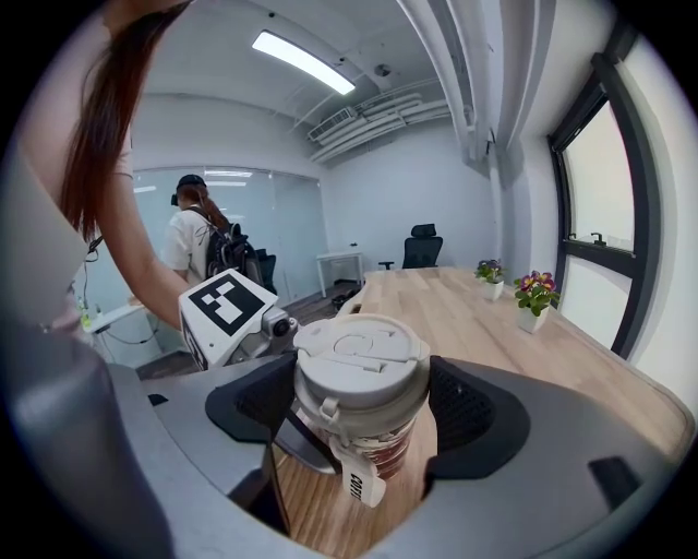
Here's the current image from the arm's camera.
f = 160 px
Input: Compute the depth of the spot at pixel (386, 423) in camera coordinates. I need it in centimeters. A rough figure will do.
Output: 6 cm from the camera.
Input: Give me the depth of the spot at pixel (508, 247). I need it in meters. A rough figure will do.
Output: Approximately 1.53 m.
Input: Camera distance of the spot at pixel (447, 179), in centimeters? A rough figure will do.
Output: Maybe 205 cm.
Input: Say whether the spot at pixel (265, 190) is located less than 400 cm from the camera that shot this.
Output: Yes
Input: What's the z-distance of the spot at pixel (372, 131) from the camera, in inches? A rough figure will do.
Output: I'd estimate 86 in.
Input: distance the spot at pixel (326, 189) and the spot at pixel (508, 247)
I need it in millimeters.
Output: Around 3503 mm, point to point.
